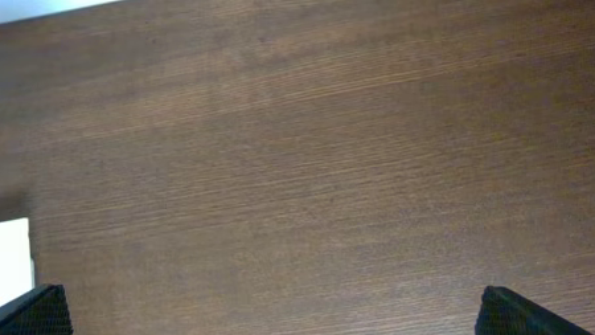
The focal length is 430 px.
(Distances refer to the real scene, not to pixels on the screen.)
**what is distance between point [480, 101] and point [329, 58]**
approx 145 millimeters

**What is the true 3D distance from point [105, 159] to point [23, 277]?**
About 126 millimeters apart.

**Tell me how far it is between point [101, 111] and point [225, 47].**
Approximately 139 millimeters.

